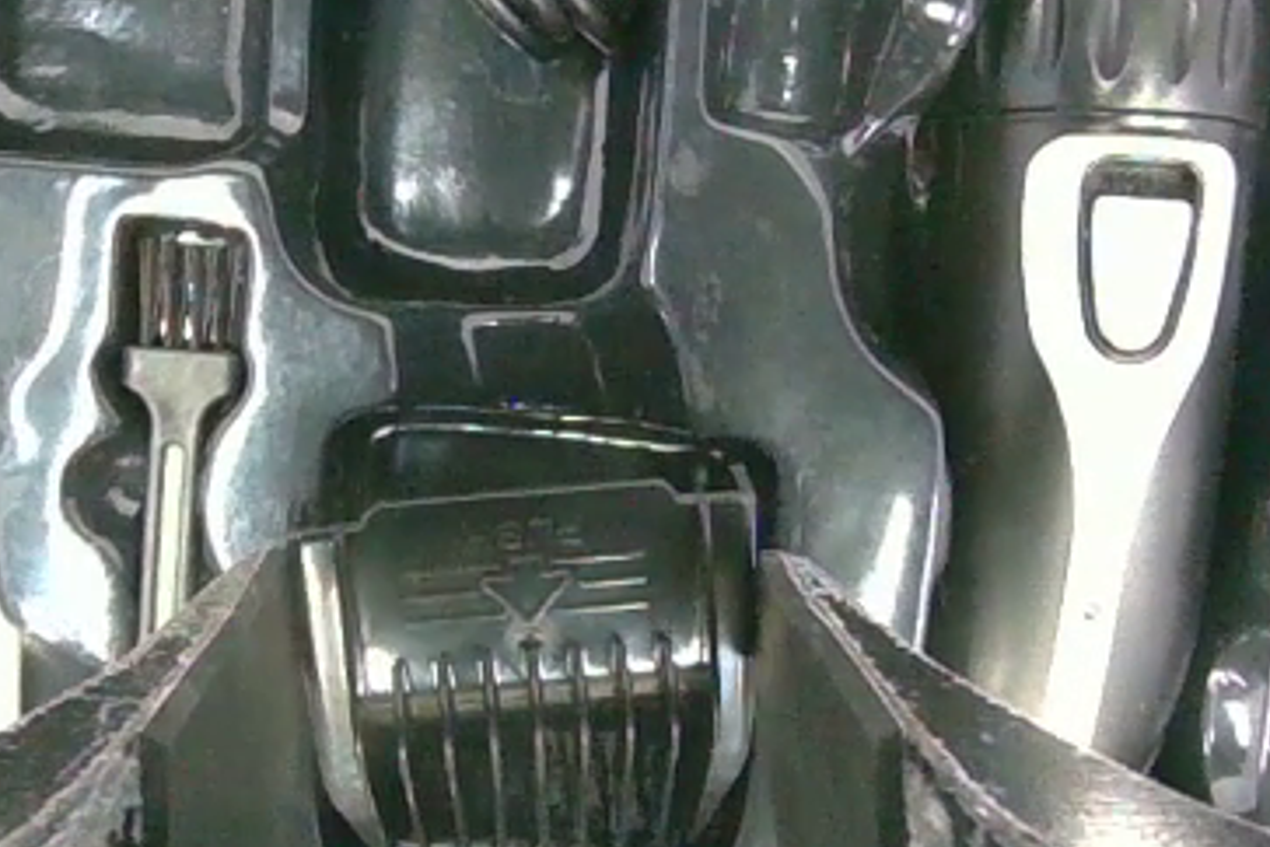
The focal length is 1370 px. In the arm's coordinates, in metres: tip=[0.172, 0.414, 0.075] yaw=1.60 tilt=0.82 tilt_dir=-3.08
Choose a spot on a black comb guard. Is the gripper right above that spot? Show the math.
Black comb guard: at (537, 645)
Going straight down, the gripper lands at: (528, 590)
Offset right in the image: about 0.001 m
Offset up in the image: about -0.006 m
Image right, in the arm's axes = (cos(yaw), sin(yaw)) = (cos(1.60), sin(1.60)) = (-0.029, 1.000)
Image up, in the arm's axes = (-sin(yaw), cos(yaw)) = (-1.000, -0.029)
Move = offset right * image right + offset up * image up = 0.001 * (-0.029, 1.000) + (-0.006) * (-1.000, -0.029) = (0.006, 0.001) m
Target = tip + move = (0.172, 0.414) + (0.006, 0.001) = (0.178, 0.415) m
Distance to move = sqrt(0.006^2 + 0.001^2) = 0.006 m
Lined up (within 0.02 m)? 0.006 < 0.02, so yes
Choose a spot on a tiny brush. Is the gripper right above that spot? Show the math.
Tiny brush: at (176, 400)
Going straight down, the gripper lands at: (528, 590)
Offset right in the image: about -0.040 m
Offset up in the image: about 0.020 m
Image right, in the arm's axes = (cos(yaw), sin(yaw)) = (cos(1.60), sin(1.60)) = (-0.029, 1.000)
Image up, in the arm's axes = (-sin(yaw), cos(yaw)) = (-1.000, -0.029)
Move = offset right * image right + offset up * image up = -0.040 * (-0.029, 1.000) + 0.020 * (-1.000, -0.029) = (-0.019, -0.041) m
Target = tip + move = (0.172, 0.414) + (-0.019, -0.041) = (0.153, 0.373) m
Distance to move = sqrt((-0.019)^2 + (-0.041)^2) = 0.045 m
Lined up (within 0.02 m)? 0.045 >= 0.02, so no
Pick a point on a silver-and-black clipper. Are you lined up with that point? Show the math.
Silver-and-black clipper: at (1131, 82)
Going straight down, the gripper lands at: (528, 590)
Offset right in the image: about 0.069 m
Offset up in the image: about 0.056 m
Image right, in the arm's axes = (cos(yaw), sin(yaw)) = (cos(1.60), sin(1.60)) = (-0.029, 1.000)
Image up, in the arm's axes = (-sin(yaw), cos(yaw)) = (-1.000, -0.029)
Move = offset right * image right + offset up * image up = 0.069 * (-0.029, 1.000) + 0.056 * (-1.000, -0.029) = (-0.058, 0.067) m
Target = tip + move = (0.172, 0.414) + (-0.058, 0.067) = (0.114, 0.481) m
Distance to move = sqrt((-0.058)^2 + 0.067^2) = 0.089 m
Lined up (within 0.02 m)? 0.089 >= 0.02, so no
